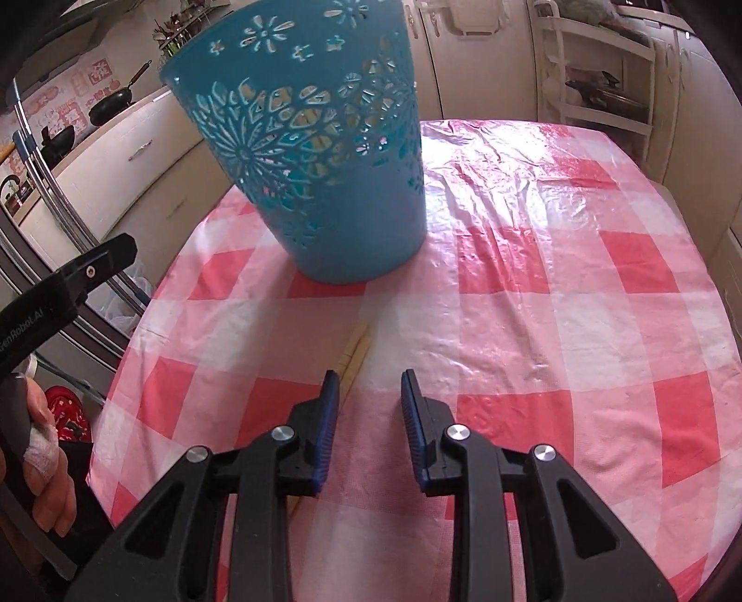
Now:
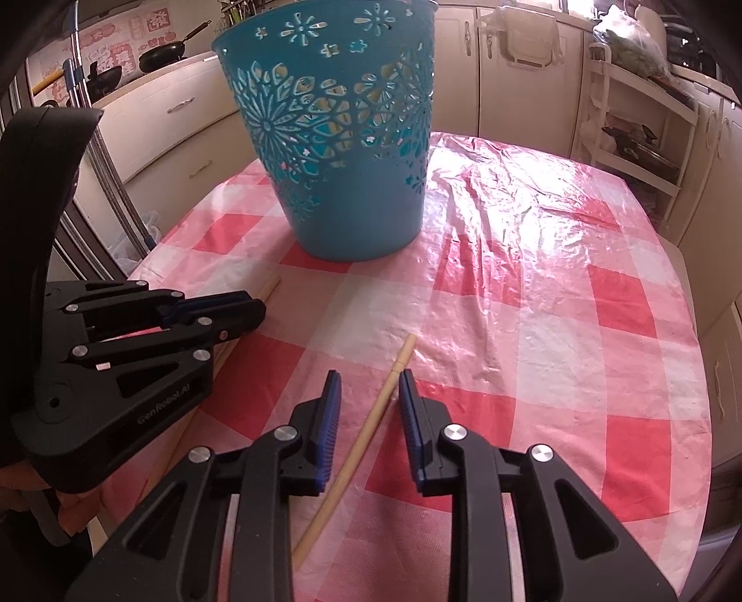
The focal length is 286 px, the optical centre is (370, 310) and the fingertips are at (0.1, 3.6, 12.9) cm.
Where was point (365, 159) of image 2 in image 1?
[363, 170]
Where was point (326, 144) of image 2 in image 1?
[317, 162]
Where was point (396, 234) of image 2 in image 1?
[405, 242]
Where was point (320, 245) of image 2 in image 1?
[327, 270]
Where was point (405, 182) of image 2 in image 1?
[407, 186]
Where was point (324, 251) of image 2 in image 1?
[333, 275]
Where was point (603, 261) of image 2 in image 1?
[611, 224]
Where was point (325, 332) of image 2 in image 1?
[358, 365]
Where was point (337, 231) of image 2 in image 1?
[345, 253]
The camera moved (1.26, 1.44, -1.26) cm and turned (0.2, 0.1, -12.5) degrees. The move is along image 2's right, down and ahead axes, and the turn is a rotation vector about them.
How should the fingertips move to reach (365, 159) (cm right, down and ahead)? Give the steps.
Same point in image 1: (363, 170)
Lens distortion: too large to triangulate
Estimated depth ≈ 12.7 cm
Right of the camera ≈ -0.3 cm
Down from the camera ≈ -7.4 cm
Offset = (right, down, depth) - fingertips = (-0.3, -7.4, 12.7) - (0.1, 3.6, 12.9) = (-0.4, -11.0, -0.2) cm
Would the fingertips close on that exact spot? no
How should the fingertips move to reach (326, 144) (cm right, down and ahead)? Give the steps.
Same point in image 1: (317, 162)
Lens distortion: too large to triangulate
Estimated depth ≈ 11.7 cm
Right of the camera ≈ -2.1 cm
Down from the camera ≈ -7.8 cm
Offset = (right, down, depth) - fingertips = (-2.1, -7.8, 11.7) - (0.1, 3.6, 12.9) = (-2.2, -11.4, -1.2) cm
Would the fingertips close on that exact spot? no
